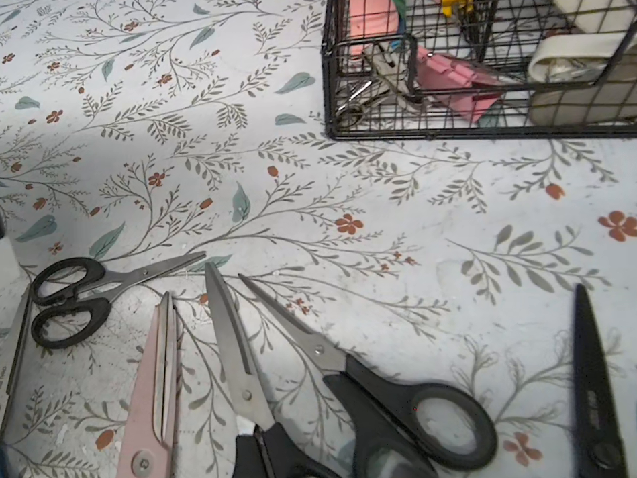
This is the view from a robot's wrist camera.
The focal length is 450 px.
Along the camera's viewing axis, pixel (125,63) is 407 mm out.
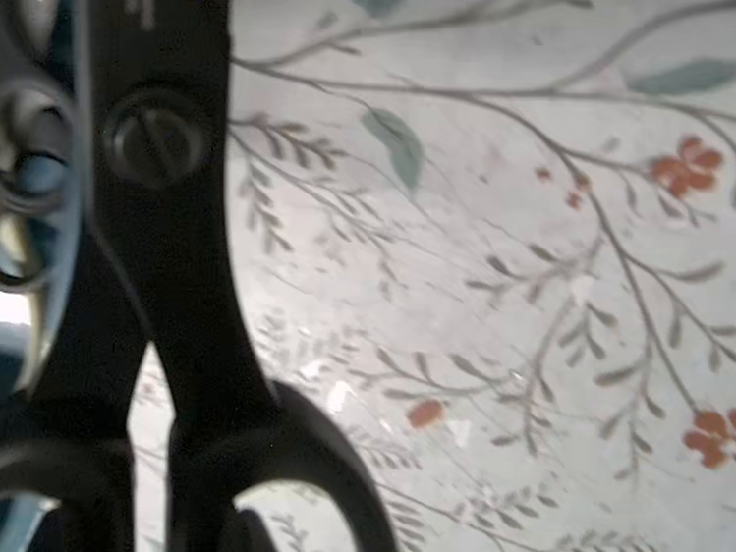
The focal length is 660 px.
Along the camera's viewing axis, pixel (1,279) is 174 mm out.
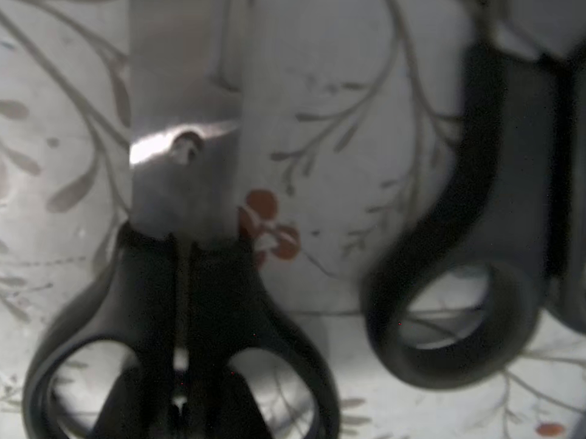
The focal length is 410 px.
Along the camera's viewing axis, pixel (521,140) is 75 mm out.
